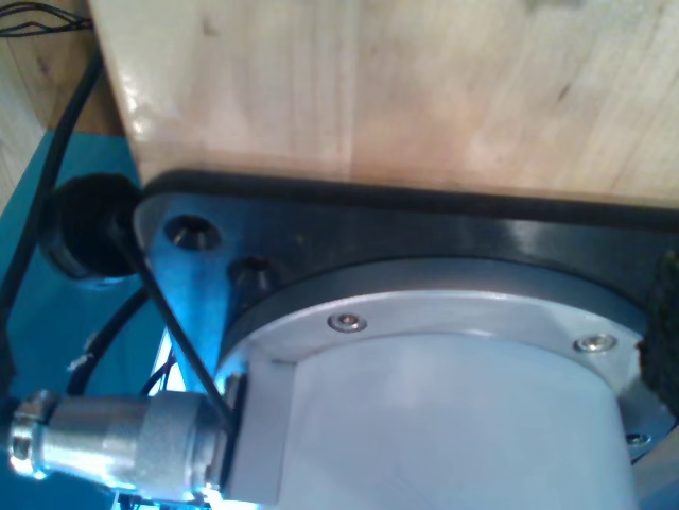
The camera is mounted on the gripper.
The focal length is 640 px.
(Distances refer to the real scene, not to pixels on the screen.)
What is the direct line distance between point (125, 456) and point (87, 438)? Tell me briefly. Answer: I'd say 0.010 m.
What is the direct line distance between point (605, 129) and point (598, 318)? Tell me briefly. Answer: I'd say 0.039 m.
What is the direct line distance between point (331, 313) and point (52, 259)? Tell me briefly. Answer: I'd say 0.058 m.
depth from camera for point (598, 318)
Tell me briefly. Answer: Around 0.127 m.
